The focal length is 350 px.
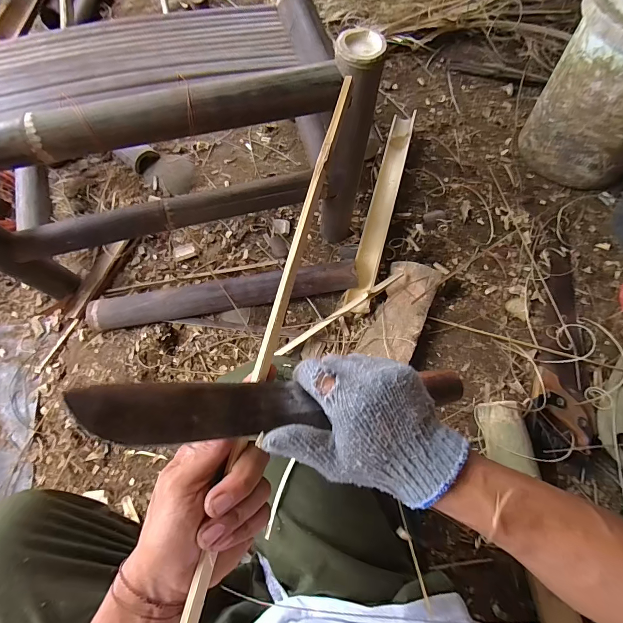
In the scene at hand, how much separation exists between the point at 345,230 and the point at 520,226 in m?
0.407

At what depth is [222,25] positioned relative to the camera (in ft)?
1.722

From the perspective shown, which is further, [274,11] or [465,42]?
[465,42]

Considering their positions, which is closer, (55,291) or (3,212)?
(55,291)

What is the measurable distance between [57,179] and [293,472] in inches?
36.81

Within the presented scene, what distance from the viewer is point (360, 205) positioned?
847 mm

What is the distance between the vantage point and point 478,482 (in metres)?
0.266

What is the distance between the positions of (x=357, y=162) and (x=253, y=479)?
54.2 centimetres

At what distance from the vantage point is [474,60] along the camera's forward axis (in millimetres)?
1005

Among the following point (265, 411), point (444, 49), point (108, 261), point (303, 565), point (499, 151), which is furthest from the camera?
point (444, 49)

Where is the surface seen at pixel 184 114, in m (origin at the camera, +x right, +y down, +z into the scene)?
(-0.161, -0.250, 0.446)

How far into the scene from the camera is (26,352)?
72.1cm

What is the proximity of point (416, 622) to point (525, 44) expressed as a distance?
4.389 feet

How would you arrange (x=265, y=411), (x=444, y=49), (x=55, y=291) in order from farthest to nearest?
(x=444, y=49), (x=55, y=291), (x=265, y=411)

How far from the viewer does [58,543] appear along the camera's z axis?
32.2 cm

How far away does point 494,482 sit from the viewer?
265mm

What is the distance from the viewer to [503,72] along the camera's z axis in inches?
38.23

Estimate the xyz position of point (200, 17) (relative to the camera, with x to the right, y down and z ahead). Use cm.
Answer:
(-16.7, -44.2, 53.0)

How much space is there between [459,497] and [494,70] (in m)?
1.155

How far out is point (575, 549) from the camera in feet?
0.813

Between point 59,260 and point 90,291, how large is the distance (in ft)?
0.394

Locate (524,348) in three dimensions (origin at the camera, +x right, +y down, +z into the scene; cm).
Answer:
(43.3, 7.4, 71.6)

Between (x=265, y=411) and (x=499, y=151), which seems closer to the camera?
(x=265, y=411)
